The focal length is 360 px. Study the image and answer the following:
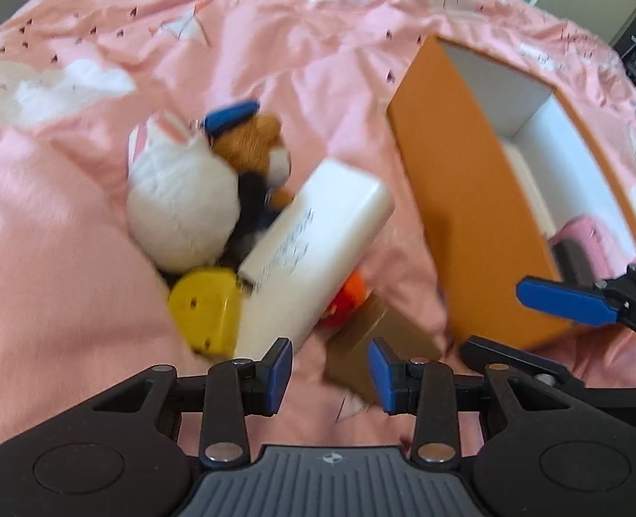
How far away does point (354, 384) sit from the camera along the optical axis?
0.232 metres

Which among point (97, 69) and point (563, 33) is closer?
point (97, 69)

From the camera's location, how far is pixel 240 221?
0.237m

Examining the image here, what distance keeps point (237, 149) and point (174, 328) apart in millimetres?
128

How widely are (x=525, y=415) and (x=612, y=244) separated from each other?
1.132 ft

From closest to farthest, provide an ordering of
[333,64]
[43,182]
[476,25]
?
[43,182]
[333,64]
[476,25]

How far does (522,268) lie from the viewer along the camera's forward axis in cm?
20.7

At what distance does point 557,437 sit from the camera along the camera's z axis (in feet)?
0.174

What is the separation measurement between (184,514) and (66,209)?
159 mm

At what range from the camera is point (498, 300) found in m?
0.229

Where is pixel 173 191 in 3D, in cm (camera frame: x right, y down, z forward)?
(-8.8, -4.0, 20.4)

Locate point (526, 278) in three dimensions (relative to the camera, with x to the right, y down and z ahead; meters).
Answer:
(0.114, 0.011, 0.174)

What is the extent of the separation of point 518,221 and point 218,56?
358mm

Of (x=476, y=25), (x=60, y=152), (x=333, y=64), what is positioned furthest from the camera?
(x=476, y=25)

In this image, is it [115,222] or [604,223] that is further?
[604,223]

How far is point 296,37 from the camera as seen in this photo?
404 millimetres

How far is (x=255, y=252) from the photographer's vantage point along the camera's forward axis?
244mm

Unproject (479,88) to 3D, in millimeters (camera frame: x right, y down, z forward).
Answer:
(188, -201, 361)

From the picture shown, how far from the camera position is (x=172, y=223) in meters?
0.205

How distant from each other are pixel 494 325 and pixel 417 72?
0.823 feet

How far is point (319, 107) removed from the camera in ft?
1.151

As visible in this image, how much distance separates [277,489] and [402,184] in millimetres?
320

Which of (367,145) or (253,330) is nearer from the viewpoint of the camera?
(253,330)
